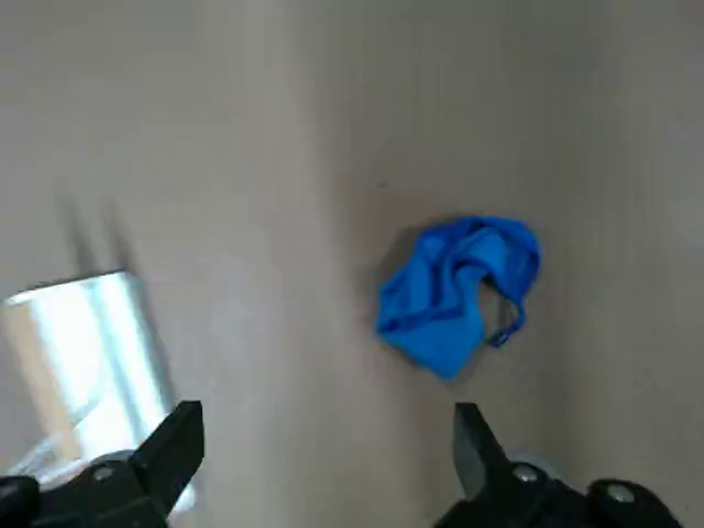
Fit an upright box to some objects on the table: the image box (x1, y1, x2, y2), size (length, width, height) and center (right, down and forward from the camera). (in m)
blue cloth: [377, 217, 540, 380], [0.148, 0.121, 0.043], [0.101, 0.025, 0.378] m

